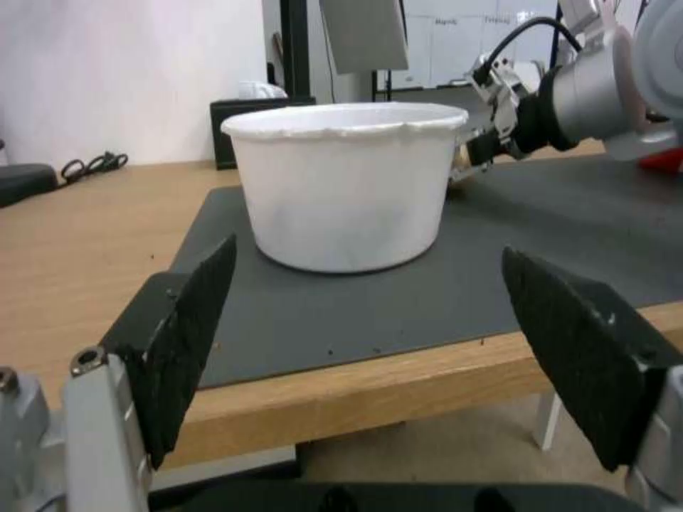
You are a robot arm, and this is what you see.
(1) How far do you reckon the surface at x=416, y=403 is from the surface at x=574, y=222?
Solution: 285 mm
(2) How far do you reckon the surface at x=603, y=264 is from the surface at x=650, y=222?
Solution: 134 mm
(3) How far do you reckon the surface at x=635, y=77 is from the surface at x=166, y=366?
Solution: 378 mm
